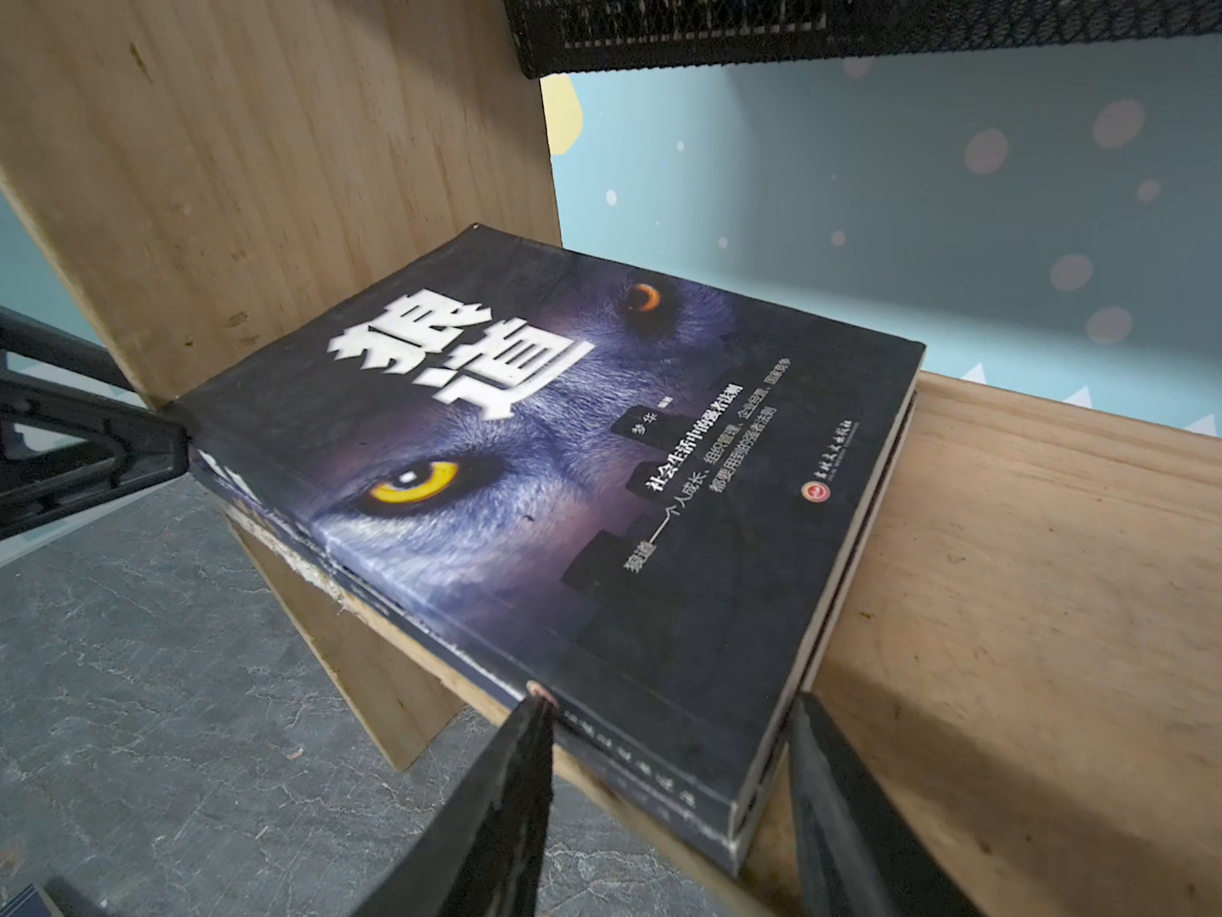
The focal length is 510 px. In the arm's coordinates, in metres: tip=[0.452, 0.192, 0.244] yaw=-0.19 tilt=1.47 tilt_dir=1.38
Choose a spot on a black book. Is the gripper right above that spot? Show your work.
Black book: at (567, 450)
Where the gripper would land: (663, 732)
Gap right in the image ≈ -0.025 m
Gap up in the image ≈ 0.063 m
Image right, in the arm's axes = (cos(yaw), sin(yaw)) = (cos(-0.19), sin(-0.19)) = (0.982, -0.189)
Image up, in the arm's axes = (-sin(yaw), cos(yaw)) = (0.189, 0.982)
Move = gap right * image right + gap up * image up = -0.025 * (0.982, -0.189) + 0.063 * (0.189, 0.982) = (-0.013, 0.067) m
Target = tip + move = (0.452, 0.192) + (-0.013, 0.067) = (0.439, 0.259) m
Distance to move = sqrt((-0.013)^2 + 0.067^2) = 0.068 m
Lined up (within 0.02 m)? 0.068 >= 0.02, so no
